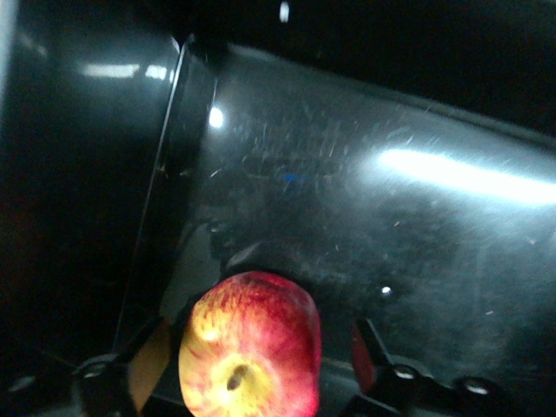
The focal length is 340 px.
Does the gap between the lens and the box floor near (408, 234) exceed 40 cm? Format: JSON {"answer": false}
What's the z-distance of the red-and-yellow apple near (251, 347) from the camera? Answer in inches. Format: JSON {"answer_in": 4.9}
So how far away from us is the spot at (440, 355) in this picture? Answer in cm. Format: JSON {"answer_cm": 19.5}
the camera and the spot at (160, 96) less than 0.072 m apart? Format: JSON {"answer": false}
